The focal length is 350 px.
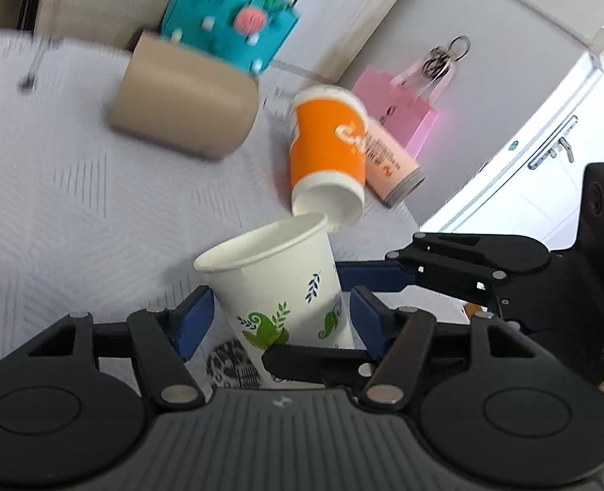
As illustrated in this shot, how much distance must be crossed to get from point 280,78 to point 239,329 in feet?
3.67

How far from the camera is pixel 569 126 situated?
0.73 meters

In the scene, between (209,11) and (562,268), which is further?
(209,11)

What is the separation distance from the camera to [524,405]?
0.05m

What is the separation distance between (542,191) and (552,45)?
0.51 metres

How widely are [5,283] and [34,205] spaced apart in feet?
0.17

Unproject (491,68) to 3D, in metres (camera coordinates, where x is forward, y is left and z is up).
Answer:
(0.764, -0.526, 0.465)

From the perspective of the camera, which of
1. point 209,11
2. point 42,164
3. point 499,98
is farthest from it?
point 499,98

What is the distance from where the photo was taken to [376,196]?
0.41 metres

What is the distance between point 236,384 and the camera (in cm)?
17.4

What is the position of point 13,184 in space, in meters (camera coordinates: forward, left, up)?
(0.153, 0.170, 0.032)

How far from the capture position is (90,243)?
17.0 cm

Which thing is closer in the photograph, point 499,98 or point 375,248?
point 375,248

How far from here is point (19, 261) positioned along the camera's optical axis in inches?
5.35

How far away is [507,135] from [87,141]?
884 mm

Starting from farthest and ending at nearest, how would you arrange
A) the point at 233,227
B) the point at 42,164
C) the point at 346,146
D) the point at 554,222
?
the point at 554,222 → the point at 346,146 → the point at 233,227 → the point at 42,164

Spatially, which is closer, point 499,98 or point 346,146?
point 346,146

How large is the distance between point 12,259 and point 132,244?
0.07 meters

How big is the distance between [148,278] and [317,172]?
0.15 meters

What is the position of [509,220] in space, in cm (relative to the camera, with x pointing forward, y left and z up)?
(105.8, -72.0, 6.9)

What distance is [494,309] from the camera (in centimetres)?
14.2

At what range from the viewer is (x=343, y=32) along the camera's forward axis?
40.18 inches

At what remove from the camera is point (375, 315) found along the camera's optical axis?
117 mm
